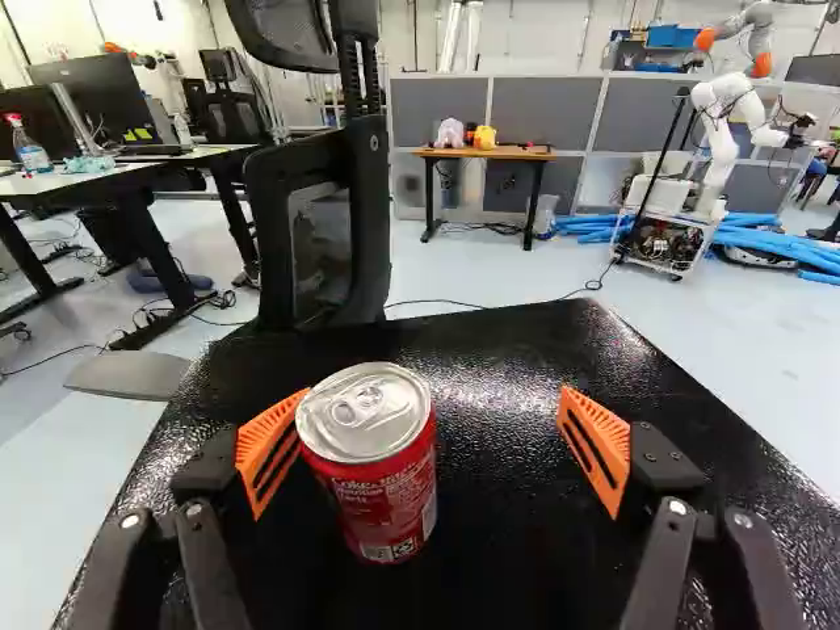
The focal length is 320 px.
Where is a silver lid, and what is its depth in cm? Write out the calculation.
Position in the image: (362, 414)
Edges: (300, 439), (427, 388)
Apparent size = √((427 − 300)² + (439 − 388)²) = 137 px
Actual size ≈ 5.5 cm
Depth = focal length × actual size / apparent size = 320 × 5.5 / 137 = 12.8 cm
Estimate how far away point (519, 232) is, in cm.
301.4
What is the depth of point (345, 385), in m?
0.143
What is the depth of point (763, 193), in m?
2.552
